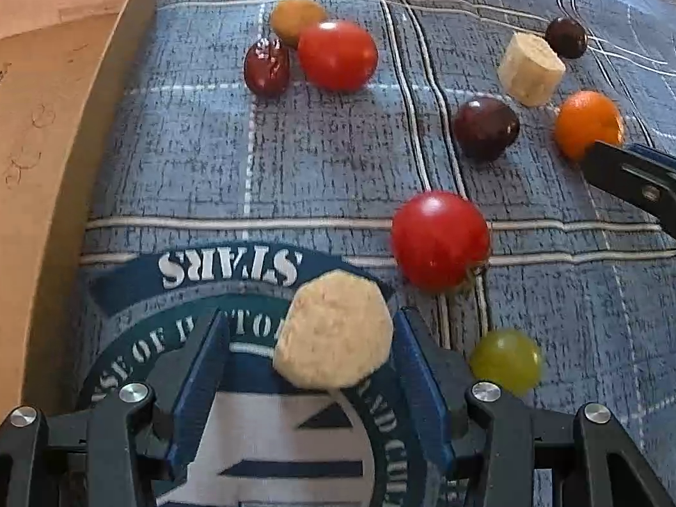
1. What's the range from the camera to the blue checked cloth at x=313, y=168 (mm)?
152 mm.
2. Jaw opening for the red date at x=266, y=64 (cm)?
1.9 cm.
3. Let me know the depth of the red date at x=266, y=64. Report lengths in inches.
6.2 in.
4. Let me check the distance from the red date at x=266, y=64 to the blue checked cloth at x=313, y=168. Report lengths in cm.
4.9 cm.
